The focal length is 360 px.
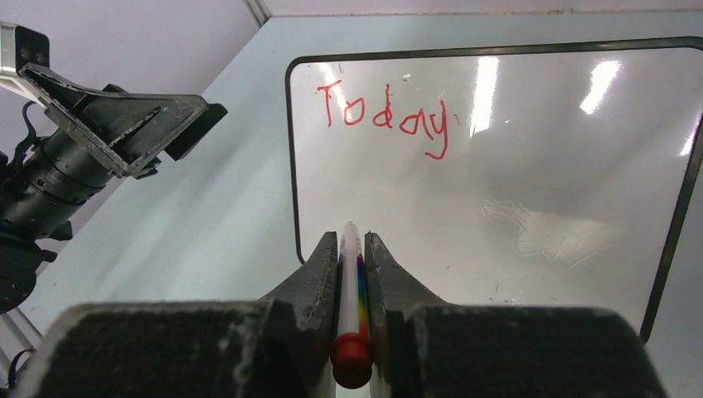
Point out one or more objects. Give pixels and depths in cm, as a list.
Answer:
- board (514,191): 25.7 cm

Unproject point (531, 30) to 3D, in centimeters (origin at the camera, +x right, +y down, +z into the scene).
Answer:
(25.4, -24.4, 50.6)

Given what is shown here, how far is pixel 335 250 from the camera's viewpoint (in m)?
0.120

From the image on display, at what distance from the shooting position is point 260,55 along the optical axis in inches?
28.32

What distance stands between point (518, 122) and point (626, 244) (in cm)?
10.7

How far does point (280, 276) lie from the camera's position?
40.8 centimetres

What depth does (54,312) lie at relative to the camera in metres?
0.497

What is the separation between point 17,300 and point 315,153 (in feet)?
0.951

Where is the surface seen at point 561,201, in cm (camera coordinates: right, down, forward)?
(14.3, 0.1, 24.5)

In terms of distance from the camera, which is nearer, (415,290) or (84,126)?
(415,290)

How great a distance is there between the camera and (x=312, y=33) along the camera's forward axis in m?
0.702

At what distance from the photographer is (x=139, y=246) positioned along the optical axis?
20.25 inches

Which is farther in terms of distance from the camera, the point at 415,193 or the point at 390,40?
the point at 390,40

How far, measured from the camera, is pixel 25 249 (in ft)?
0.998

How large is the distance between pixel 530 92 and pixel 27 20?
0.686 metres

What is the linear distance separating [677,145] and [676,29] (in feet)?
1.115

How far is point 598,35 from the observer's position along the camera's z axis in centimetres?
45.9

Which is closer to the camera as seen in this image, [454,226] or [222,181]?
[454,226]
